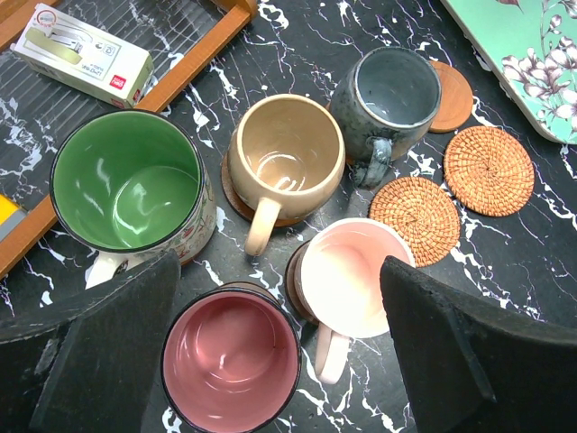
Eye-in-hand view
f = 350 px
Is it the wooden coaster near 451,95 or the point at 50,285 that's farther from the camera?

The wooden coaster near 451,95.

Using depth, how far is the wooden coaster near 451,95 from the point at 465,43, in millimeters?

About 83 mm.

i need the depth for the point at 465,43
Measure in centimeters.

About 43.3 cm from the camera.

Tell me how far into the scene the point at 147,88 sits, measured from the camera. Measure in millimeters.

I'd estimate 377 mm.

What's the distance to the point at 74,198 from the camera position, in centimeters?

The camera is 24.9 cm from the point at 74,198.

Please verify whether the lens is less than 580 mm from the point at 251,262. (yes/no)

yes

